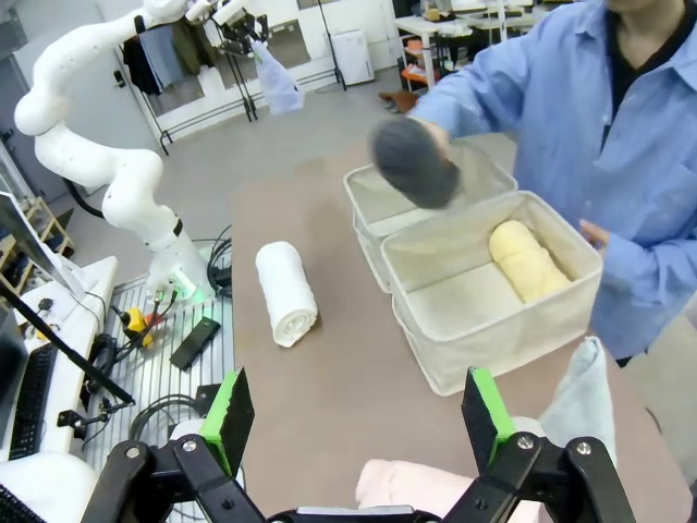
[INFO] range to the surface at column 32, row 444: 0.702 m.
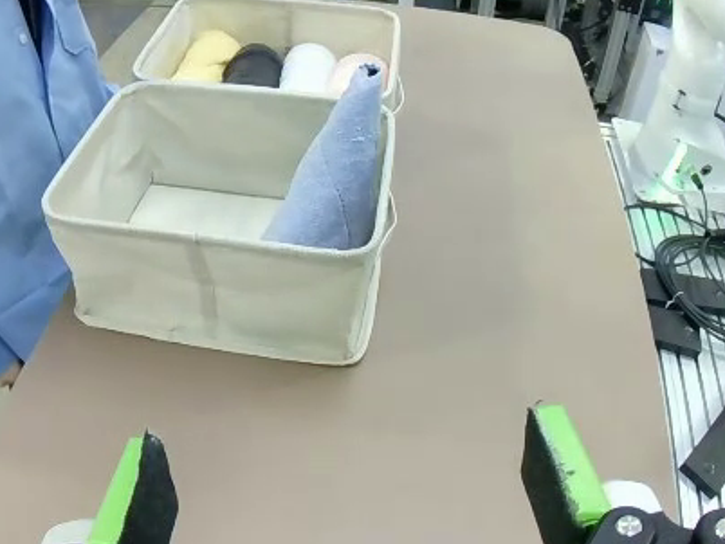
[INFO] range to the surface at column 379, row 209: 0.515 m.
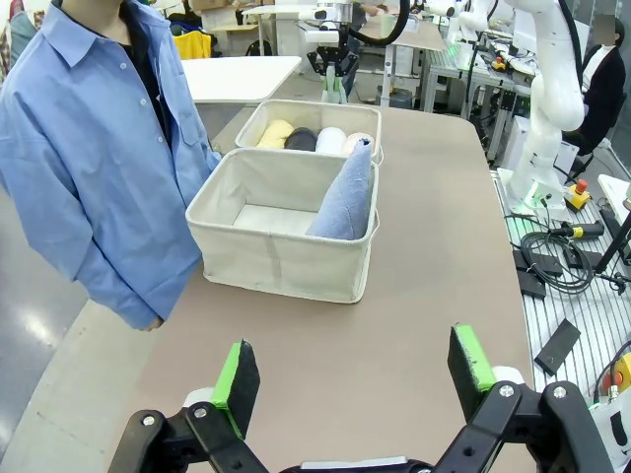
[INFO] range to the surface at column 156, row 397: 0.450 m.
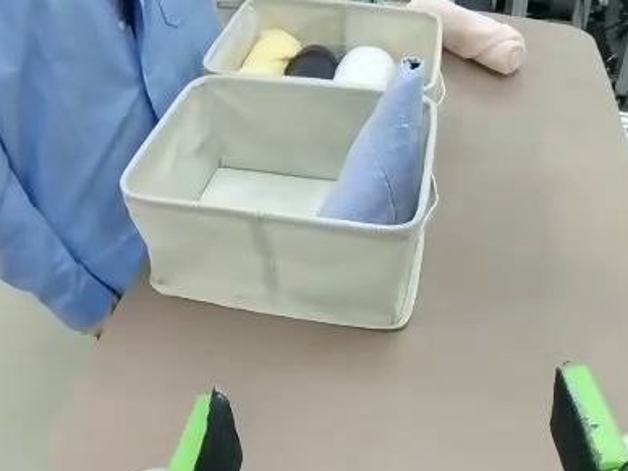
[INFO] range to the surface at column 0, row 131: 0.574 m.
